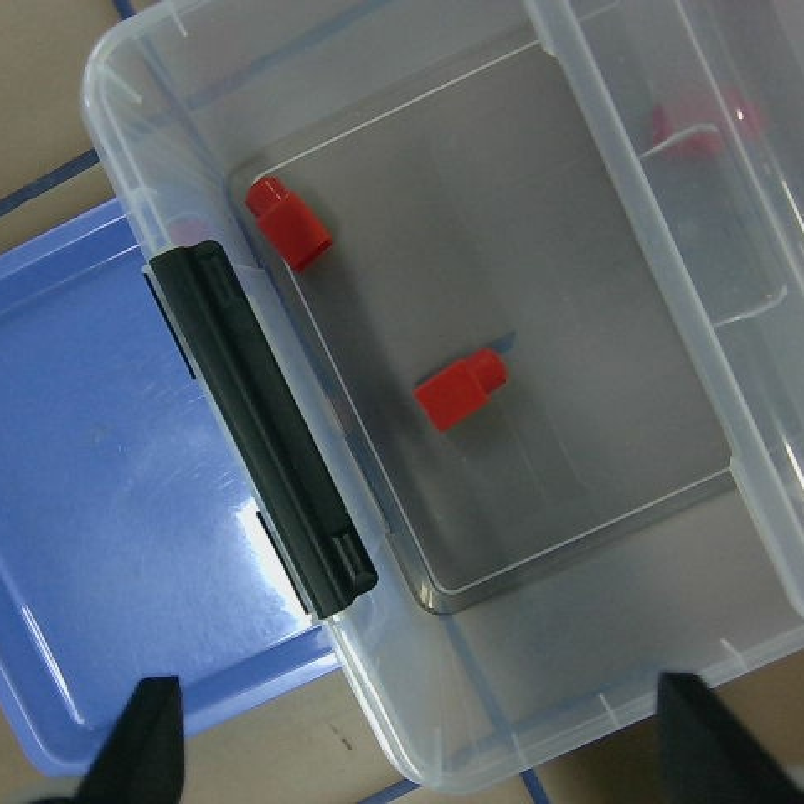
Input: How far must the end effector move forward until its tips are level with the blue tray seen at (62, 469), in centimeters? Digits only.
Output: 36.7
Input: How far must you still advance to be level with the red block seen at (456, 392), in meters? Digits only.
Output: 0.326
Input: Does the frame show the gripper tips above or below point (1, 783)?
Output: above
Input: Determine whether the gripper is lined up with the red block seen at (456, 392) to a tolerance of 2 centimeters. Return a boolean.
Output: false
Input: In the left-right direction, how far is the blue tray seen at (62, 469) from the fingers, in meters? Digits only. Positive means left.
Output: 0.217
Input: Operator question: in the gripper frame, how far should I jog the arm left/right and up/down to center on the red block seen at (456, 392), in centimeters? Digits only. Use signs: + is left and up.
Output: (-4.6, 3.1)
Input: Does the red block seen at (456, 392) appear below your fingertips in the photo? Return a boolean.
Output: false
